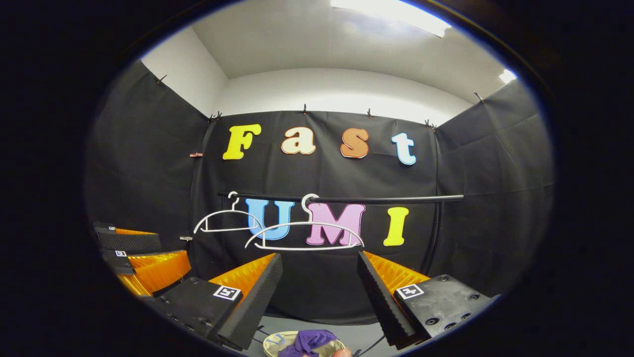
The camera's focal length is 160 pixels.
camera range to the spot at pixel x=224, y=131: 103 centimeters
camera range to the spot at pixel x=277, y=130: 106 centimeters
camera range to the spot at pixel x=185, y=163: 83 centimeters
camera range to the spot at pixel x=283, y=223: 94 centimeters
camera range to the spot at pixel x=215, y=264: 85 centimeters
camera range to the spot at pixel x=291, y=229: 93 centimeters
